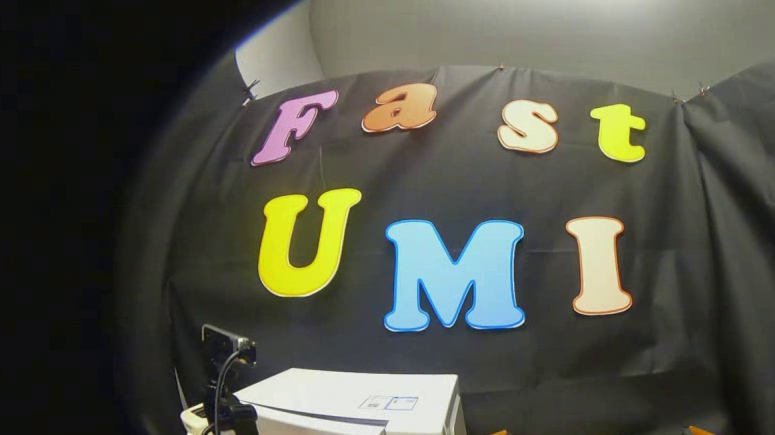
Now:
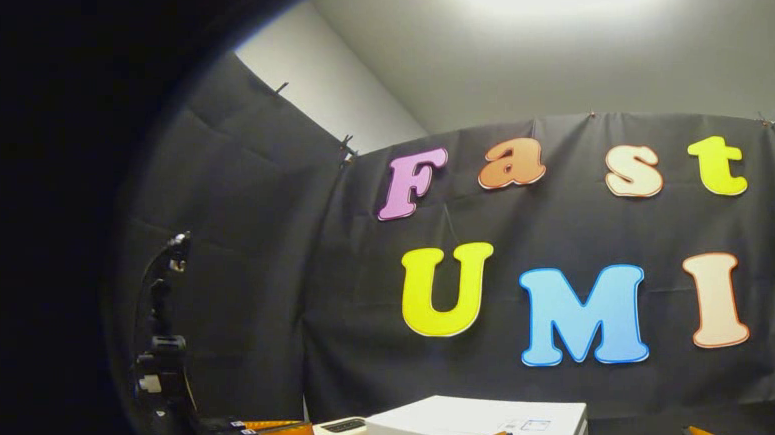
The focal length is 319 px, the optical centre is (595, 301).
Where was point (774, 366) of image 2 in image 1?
[657, 338]
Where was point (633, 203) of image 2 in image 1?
[522, 158]
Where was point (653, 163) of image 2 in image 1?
[551, 121]
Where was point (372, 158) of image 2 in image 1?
[266, 102]
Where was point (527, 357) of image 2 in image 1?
[390, 321]
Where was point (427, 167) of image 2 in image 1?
[314, 109]
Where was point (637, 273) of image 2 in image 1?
[516, 231]
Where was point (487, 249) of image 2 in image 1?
[354, 196]
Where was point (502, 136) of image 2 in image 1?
[400, 81]
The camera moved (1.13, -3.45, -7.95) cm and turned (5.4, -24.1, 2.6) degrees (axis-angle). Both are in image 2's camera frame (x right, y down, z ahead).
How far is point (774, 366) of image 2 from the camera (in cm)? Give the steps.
Match in image 1: (657, 338)
Lens distortion: too large to triangulate
Depth by eye ≈ 81.9 cm
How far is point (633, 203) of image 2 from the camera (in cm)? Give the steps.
Match in image 1: (522, 158)
Lens distortion: too large to triangulate
Depth by eye ≈ 94.9 cm
